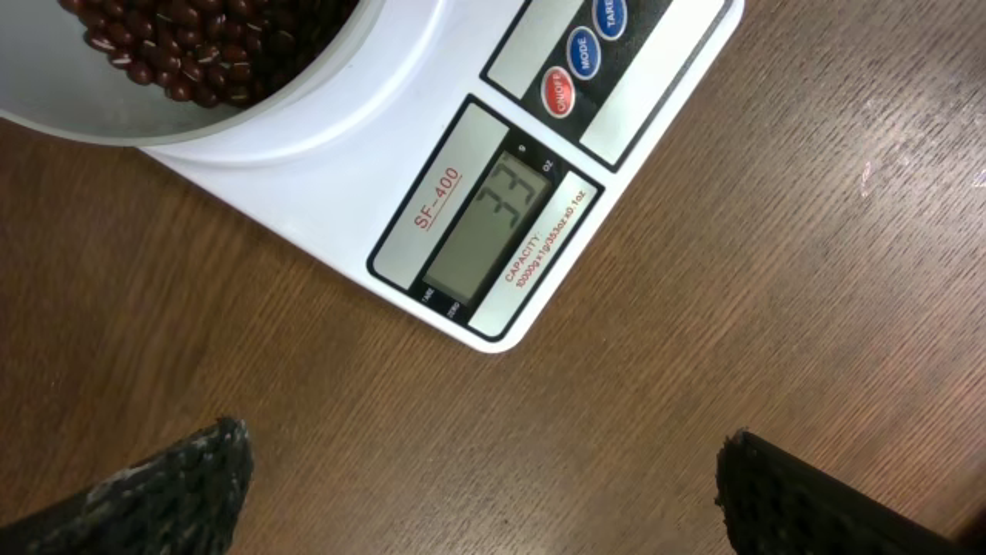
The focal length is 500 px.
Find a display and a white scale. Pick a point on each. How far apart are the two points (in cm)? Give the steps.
Display: pixel (512, 191), depth ≈ 17.0 cm
White scale: pixel (439, 168), depth ≈ 16.5 cm
Difference in the image plane ≈ 2.5 cm
Depth difference = 17.0 − 16.5 = 0.5 cm
Straight-line distance = √(difference in the image plane² + depth difference²) = √(2.5² + 0.5²) = 2.5 cm
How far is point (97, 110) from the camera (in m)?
0.117
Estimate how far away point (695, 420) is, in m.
0.207
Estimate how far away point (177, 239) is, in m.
0.192
